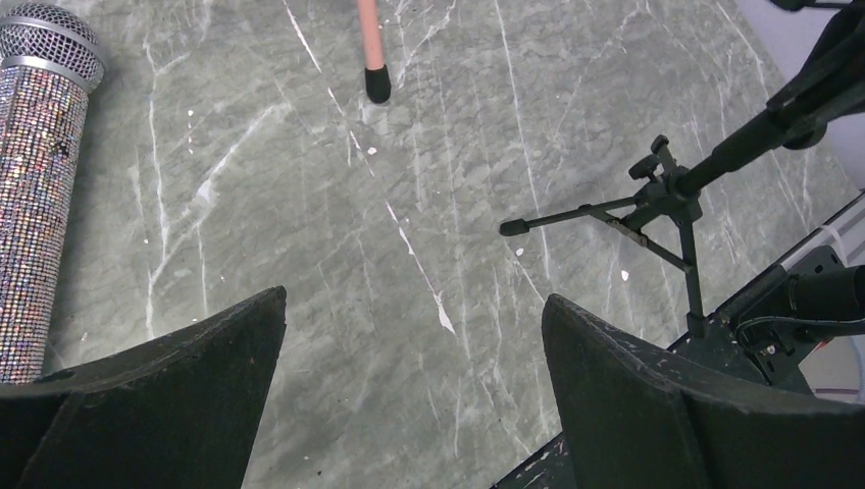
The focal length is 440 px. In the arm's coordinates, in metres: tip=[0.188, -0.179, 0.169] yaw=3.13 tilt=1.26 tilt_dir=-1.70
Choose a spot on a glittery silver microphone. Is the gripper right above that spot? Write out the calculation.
Glittery silver microphone: pixel (52, 66)
Spot straight below the gripper: (337, 351)
Offset right in the image ≈ -0.177 m
Offset up in the image ≈ 0.139 m
Image right, in the arm's axes = (cos(yaw), sin(yaw)) = (cos(3.13), sin(3.13)) = (-1.000, 0.012)
Image up, in the arm's axes = (-sin(yaw), cos(yaw)) = (-0.012, -1.000)
Move = offset right × image right + offset up × image up = -0.177 × (-1.000, 0.012) + 0.139 × (-0.012, -1.000) = (0.175, -0.141) m
Goal = tip + move = (0.188, -0.179) + (0.175, -0.141) = (0.363, -0.320) m
Length of the move = √(0.175² + (-0.141)²) = 0.225 m
Lined up (within 0.02 m)? 0.225 ≥ 0.02, so no
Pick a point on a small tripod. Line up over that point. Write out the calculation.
Small tripod: pixel (821, 96)
Spot straight below the gripper: (337, 351)
Offset right in the image ≈ 0.170 m
Offset up in the image ≈ 0.096 m
Image right, in the arm's axes = (cos(yaw), sin(yaw)) = (cos(3.13), sin(3.13)) = (-1.000, 0.012)
Image up, in the arm's axes = (-sin(yaw), cos(yaw)) = (-0.012, -1.000)
Move = offset right × image right + offset up × image up = 0.170 × (-1.000, 0.012) + 0.096 × (-0.012, -1.000) = (-0.171, -0.094) m
Goal = tip + move = (0.188, -0.179) + (-0.171, -0.094) = (0.017, -0.273) m
Length of the move = √((-0.171)² + (-0.094)²) = 0.195 m
Already lined up (within 0.02 m)? 0.195 ≥ 0.02, so no
